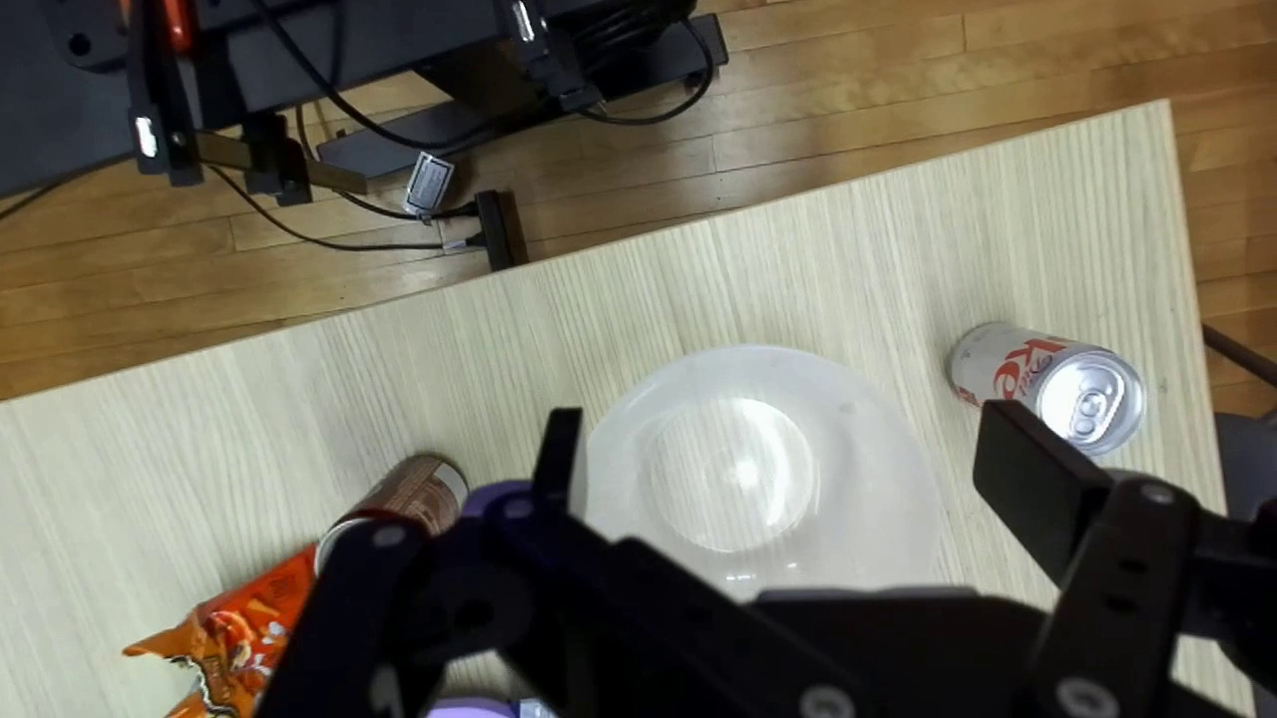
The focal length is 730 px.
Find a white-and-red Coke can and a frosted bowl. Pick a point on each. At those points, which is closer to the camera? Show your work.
White-and-red Coke can: at (1009, 369), depth ≈ 38.4 cm
Frosted bowl: at (739, 479), depth ≈ 47.2 cm
Depths: 38.4 < 47.2
Answer: white-and-red Coke can
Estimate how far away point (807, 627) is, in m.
0.090
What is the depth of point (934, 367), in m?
0.460
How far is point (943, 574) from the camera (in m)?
0.484
